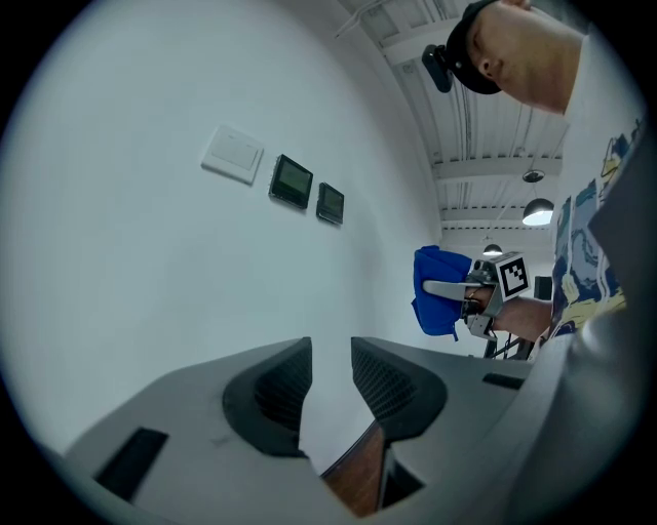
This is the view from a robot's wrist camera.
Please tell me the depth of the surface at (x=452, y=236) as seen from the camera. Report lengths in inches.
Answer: 124.9 inches
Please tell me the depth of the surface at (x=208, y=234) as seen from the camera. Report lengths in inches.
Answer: 7.4 inches
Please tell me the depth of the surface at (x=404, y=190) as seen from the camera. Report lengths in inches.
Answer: 32.5 inches
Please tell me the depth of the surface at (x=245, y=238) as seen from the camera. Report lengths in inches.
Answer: 9.0 inches
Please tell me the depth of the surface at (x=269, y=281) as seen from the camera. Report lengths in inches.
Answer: 10.3 inches
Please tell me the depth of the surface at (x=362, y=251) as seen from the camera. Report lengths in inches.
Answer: 18.9 inches
